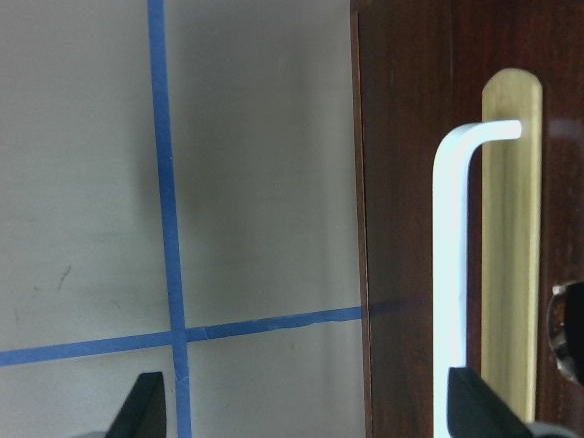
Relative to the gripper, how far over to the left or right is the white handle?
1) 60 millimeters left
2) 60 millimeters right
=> 2
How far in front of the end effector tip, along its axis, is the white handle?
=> 25 millimeters
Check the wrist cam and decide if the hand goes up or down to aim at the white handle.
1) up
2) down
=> 1
